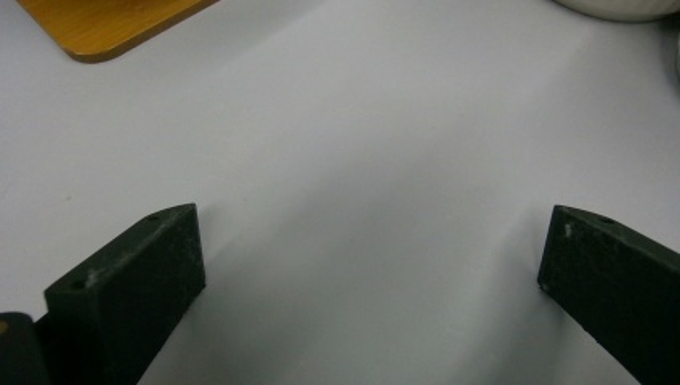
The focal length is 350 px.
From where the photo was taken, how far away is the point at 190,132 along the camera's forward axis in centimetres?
12.0

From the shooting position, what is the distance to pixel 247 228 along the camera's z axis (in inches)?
4.11

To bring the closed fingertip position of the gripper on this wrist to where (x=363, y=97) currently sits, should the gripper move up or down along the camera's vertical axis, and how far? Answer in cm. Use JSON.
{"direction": "up", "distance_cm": 4.3}

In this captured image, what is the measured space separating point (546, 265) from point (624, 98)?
86 mm

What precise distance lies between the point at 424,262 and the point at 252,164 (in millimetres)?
62

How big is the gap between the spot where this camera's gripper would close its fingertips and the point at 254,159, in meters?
0.042

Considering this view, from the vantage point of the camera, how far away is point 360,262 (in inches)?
3.93

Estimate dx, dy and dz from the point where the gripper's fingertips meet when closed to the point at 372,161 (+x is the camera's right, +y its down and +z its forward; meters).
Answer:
(0.001, -0.018, 0.002)

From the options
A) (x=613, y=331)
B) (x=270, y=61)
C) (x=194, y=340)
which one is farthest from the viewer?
(x=270, y=61)

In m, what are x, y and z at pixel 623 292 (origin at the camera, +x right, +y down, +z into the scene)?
(0.054, 0.019, 0.065)

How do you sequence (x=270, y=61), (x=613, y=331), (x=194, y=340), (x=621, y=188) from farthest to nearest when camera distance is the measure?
(x=270, y=61), (x=621, y=188), (x=194, y=340), (x=613, y=331)

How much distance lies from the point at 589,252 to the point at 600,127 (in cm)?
7.3

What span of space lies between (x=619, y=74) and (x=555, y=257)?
0.098 m

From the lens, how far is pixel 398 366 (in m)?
0.088

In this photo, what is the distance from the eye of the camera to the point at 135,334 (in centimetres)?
5.8

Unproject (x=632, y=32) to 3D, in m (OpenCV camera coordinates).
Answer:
(0.122, -0.067, 0.144)

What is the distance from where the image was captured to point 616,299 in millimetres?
67

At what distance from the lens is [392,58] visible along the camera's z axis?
0.449 ft

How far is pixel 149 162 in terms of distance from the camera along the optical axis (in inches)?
4.51

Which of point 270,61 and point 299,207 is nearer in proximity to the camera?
point 299,207

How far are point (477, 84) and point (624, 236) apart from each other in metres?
0.081

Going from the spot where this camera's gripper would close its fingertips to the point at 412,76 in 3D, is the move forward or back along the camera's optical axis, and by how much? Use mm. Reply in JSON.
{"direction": "forward", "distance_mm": 19}

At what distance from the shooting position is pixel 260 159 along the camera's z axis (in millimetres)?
115

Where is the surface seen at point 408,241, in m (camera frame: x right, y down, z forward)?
(0.020, 0.014, 0.103)

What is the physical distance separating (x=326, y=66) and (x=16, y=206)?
112mm

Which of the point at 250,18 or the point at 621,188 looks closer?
the point at 621,188

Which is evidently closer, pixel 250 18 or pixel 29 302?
pixel 29 302
